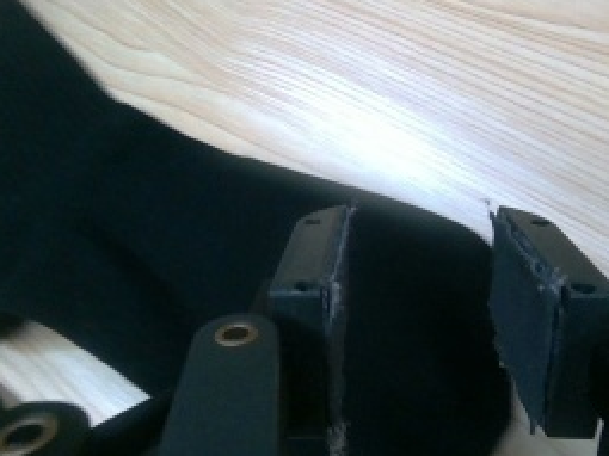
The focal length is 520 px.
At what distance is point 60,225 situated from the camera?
0.614 ft

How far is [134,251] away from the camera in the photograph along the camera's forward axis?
17.5 cm

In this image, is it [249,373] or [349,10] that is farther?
[349,10]

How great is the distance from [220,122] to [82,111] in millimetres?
57

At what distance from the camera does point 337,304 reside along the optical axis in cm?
8.3

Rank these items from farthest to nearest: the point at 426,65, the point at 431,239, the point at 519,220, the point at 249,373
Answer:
the point at 426,65 > the point at 431,239 > the point at 519,220 > the point at 249,373

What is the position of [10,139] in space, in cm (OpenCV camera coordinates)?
(-10.8, -3.3, 20.7)

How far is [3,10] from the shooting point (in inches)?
9.33

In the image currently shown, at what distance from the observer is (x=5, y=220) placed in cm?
19.4

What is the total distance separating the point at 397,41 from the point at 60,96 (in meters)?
0.130

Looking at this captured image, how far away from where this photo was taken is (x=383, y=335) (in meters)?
0.143

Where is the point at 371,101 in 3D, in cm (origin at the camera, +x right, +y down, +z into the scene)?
(2.3, -4.3, 17.4)

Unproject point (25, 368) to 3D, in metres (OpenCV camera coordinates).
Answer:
(-0.085, 0.043, 0.170)

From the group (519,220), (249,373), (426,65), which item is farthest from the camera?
(426,65)

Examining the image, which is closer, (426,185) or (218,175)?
(426,185)

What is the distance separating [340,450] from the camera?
0.111 metres

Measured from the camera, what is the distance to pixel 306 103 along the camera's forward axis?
7.12 inches

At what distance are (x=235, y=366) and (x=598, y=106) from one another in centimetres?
14.2

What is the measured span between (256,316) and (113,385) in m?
0.101

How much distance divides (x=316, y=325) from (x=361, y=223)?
83 millimetres

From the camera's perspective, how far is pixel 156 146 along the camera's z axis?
0.624ft

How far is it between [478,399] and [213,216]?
9.8 centimetres
